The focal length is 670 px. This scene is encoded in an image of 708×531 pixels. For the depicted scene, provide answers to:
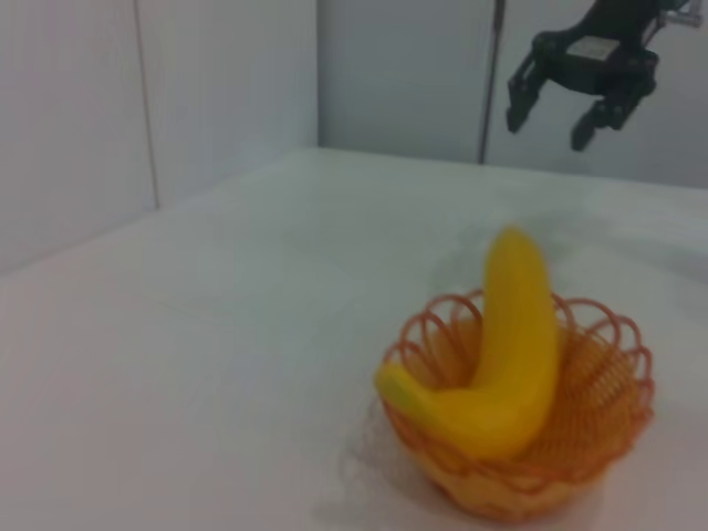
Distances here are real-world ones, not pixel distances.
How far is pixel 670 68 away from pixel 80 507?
793mm

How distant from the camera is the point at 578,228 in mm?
634

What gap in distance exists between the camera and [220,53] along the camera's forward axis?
28.64 inches

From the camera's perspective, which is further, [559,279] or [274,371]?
[559,279]

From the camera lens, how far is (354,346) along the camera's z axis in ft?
1.413

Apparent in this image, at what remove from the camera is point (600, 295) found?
500 millimetres

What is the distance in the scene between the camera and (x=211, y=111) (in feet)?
2.392

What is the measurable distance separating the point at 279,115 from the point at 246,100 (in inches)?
3.17

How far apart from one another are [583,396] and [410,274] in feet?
0.679

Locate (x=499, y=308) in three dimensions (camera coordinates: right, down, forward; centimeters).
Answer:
(8.5, 2.2, 37.6)

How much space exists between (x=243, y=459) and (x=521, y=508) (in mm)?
133

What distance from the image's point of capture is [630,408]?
1.037 ft

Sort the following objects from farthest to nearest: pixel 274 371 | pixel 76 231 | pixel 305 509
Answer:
pixel 76 231, pixel 274 371, pixel 305 509

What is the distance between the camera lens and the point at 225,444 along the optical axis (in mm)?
341

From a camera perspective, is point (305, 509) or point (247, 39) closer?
point (305, 509)

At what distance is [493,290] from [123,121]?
392mm

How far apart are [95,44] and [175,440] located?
1.235 feet

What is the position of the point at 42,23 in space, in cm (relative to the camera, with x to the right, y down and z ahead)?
(-23.2, -18.7, 51.9)

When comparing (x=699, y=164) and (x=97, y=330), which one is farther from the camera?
(x=699, y=164)

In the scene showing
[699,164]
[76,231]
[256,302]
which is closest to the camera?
[256,302]

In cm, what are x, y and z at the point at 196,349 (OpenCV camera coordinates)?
(-9.6, 5.1, 43.1)

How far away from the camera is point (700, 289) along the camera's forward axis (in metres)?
0.511

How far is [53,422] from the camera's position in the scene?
36.0cm
